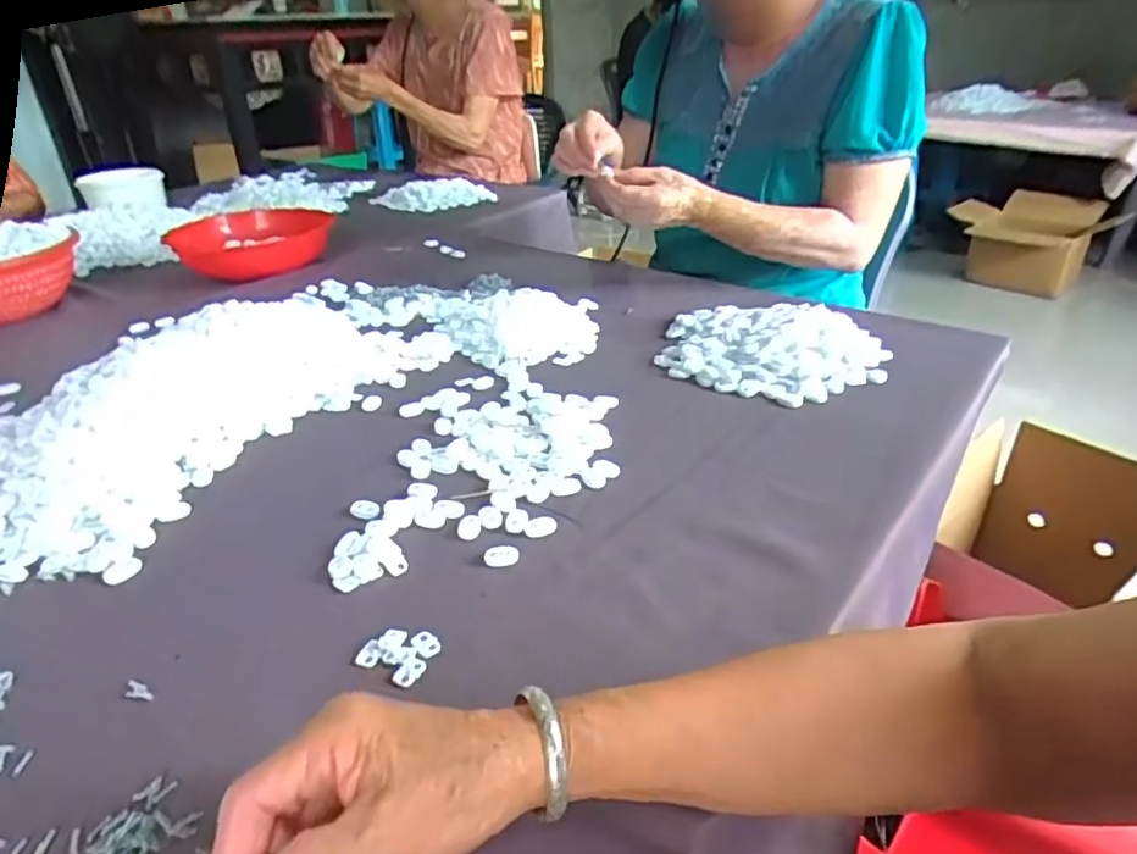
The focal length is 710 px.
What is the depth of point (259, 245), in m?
1.09
